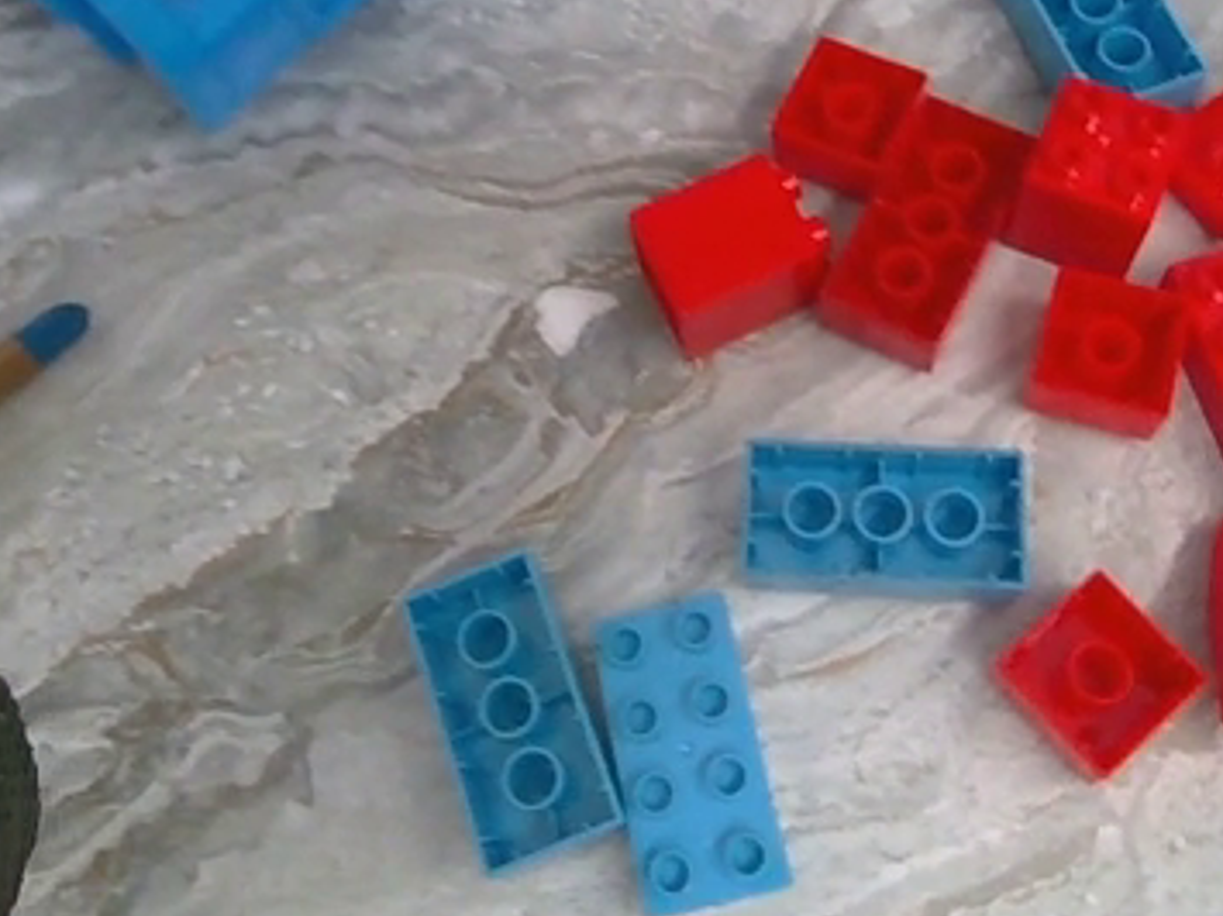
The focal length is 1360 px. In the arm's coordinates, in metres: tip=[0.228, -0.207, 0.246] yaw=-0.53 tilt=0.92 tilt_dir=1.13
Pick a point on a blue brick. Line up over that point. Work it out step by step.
Blue brick: pixel (518, 731)
Spot straight below the gripper: (791, 887)
Offset right in the picture ≈ -0.058 m
Offset up in the picture ≈ 0.031 m
Picture right, in the arm's axes = (cos(yaw), sin(yaw)) = (cos(-0.53), sin(-0.53)) = (0.863, -0.506)
Picture up, in the arm's axes = (-sin(yaw), cos(yaw)) = (0.506, 0.863)
Move = offset right × picture right + offset up × picture up = -0.058 × (0.863, -0.506) + 0.031 × (0.506, 0.863) = (-0.034, 0.056) m
Goal = tip + move = (0.228, -0.207) + (-0.034, 0.056) = (0.194, -0.151) m
Distance to move = √((-0.034)² + 0.056²) = 0.066 m
Already lined up (within 0.02 m)? 0.066 ≥ 0.02, so no
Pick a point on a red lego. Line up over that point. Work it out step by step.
Red lego: pixel (1100, 680)
Spot straight below the gripper: (791, 887)
Offset right in the picture ≈ 0.069 m
Offset up in the picture ≈ 0.040 m
Picture right, in the arm's axes = (cos(yaw), sin(yaw)) = (cos(-0.53), sin(-0.53)) = (0.863, -0.506)
Picture up, in the arm's axes = (-sin(yaw), cos(yaw)) = (0.506, 0.863)
Move = offset right × picture right + offset up × picture up = 0.069 × (0.863, -0.506) + 0.040 × (0.506, 0.863) = (0.080, 0.000) m
Goal = tip + move = (0.228, -0.207) + (0.080, 0.000) = (0.308, -0.207) m
Distance to move = √(0.080² + 0.000²) = 0.080 m
Already lined up (within 0.02 m)? 0.080 ≥ 0.02, so no
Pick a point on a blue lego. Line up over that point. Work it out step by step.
Blue lego: pixel (842, 514)
Spot straight below the gripper: (791, 887)
Offset right in the picture ≈ 0.015 m
Offset up in the picture ≈ 0.081 m
Picture right, in the arm's axes = (cos(yaw), sin(yaw)) = (cos(-0.53), sin(-0.53)) = (0.863, -0.506)
Picture up, in the arm's axes = (-sin(yaw), cos(yaw)) = (0.506, 0.863)
Move = offset right × picture right + offset up × picture up = 0.015 × (0.863, -0.506) + 0.081 × (0.506, 0.863) = (0.054, 0.062) m
Goal = tip + move = (0.228, -0.207) + (0.054, 0.062) = (0.282, -0.145) m
Distance to move = √(0.054² + 0.062²) = 0.082 m
Already lined up (within 0.02 m)? 0.082 ≥ 0.02, so no
